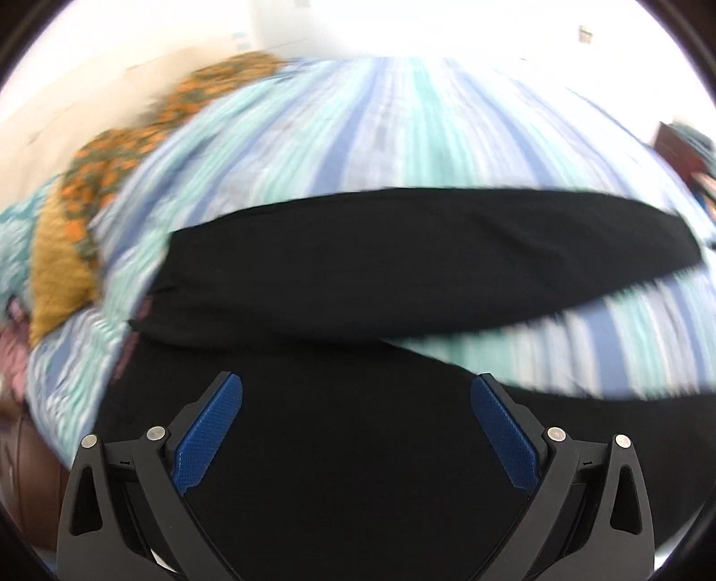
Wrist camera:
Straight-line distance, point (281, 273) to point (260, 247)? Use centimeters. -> 5.0 cm
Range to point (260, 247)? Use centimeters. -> 27.6 cm
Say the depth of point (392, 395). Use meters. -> 0.174 m
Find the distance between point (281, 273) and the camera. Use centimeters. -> 25.0 cm
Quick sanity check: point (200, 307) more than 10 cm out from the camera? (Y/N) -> Y
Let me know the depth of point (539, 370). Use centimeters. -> 17.2 cm
